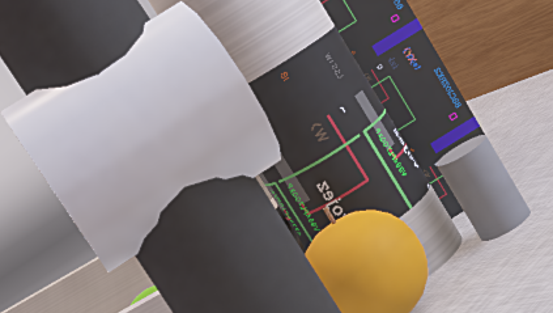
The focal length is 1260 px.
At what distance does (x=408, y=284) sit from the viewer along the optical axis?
0.681 meters

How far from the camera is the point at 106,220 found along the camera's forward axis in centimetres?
48.4

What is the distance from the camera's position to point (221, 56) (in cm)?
49.0

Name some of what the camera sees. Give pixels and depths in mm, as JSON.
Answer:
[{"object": "cylinder", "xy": [484, 187], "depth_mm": 735}]

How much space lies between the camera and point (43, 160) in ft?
1.569

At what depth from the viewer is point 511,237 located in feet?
2.381

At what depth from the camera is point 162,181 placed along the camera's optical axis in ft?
1.599

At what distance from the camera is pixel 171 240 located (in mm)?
498

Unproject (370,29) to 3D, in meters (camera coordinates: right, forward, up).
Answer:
(0.062, 0.826, 0.083)

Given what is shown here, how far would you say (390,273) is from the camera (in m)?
0.675
